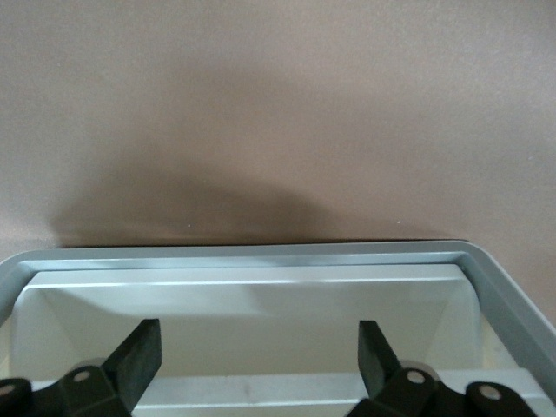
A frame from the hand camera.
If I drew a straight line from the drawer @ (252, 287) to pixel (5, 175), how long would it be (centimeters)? 14.8 cm
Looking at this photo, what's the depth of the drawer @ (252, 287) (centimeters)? 18.7 cm
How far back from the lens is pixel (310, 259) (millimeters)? 193 mm
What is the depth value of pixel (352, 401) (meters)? 0.128 m
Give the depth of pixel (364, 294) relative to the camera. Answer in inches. 7.5 in
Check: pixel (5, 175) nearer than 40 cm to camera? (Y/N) Y
